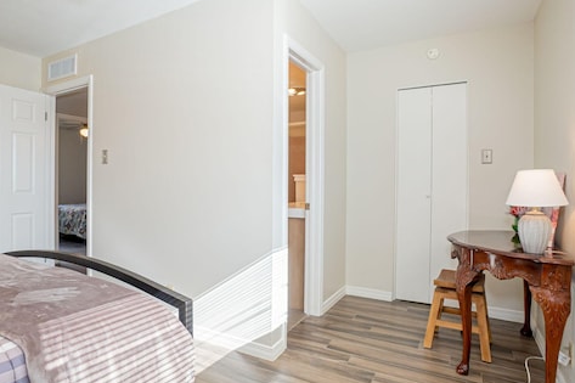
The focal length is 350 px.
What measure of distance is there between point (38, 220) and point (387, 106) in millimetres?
3835

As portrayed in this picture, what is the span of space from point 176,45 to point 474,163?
2.75 m

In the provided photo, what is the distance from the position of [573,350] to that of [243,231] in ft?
6.10

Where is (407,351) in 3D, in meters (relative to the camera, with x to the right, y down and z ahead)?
(0.80, 1.08, 2.48)

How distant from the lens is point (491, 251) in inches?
80.6

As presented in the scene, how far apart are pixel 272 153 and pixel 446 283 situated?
4.83 ft

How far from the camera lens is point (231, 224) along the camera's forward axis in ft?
8.02

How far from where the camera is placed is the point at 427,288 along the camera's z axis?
3.47m

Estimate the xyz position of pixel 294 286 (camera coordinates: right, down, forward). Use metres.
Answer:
(0.05, 0.88, 3.30)

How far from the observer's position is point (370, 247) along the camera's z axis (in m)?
3.64

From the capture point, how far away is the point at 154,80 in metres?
2.79

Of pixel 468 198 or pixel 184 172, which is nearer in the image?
pixel 184 172

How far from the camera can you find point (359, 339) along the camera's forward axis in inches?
104

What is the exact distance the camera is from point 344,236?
12.1ft

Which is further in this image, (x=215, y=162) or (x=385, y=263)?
(x=385, y=263)

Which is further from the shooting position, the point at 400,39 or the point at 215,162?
the point at 400,39

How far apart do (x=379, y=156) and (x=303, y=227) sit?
1089 millimetres

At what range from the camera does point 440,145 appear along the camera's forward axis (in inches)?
134

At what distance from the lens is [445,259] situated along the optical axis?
3399 millimetres

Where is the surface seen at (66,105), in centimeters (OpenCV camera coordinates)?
(-356, -139, 520)

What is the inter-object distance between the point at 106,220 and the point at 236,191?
4.98 feet
